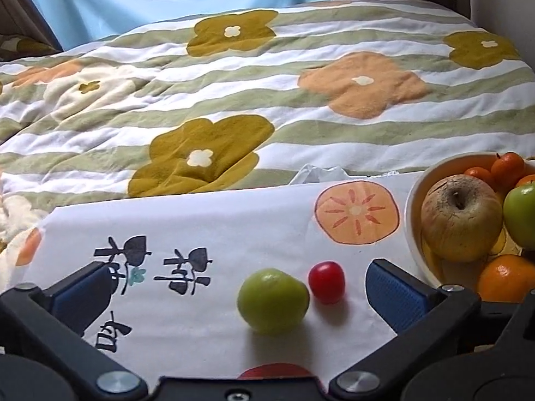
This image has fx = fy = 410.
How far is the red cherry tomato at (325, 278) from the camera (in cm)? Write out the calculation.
Real size ≈ 3.7 cm
Edges: (323, 261), (330, 305)
Size in pixels = √((330 − 323)² + (305 − 261)²) = 45 px
Depth = focal length × real size ÷ size in pixels = 410 × 3.7 ÷ 45 = 33.7 cm
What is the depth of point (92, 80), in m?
1.09
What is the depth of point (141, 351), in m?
0.31
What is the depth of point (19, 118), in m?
1.02
